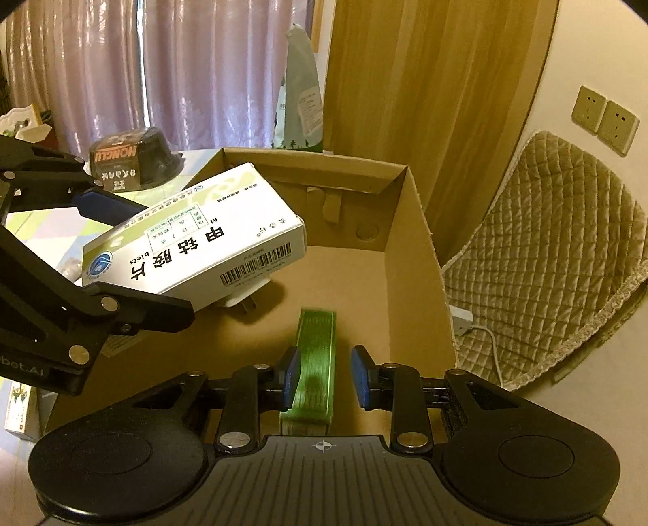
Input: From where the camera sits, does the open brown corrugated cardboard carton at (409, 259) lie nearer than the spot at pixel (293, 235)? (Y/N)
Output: N
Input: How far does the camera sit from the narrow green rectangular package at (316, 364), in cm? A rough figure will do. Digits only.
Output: 20
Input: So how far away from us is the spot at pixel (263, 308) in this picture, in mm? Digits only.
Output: 318
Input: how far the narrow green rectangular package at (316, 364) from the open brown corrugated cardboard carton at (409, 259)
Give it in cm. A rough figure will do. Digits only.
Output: 13
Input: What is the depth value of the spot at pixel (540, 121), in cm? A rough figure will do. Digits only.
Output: 51
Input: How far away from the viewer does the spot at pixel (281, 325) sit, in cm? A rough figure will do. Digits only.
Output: 31
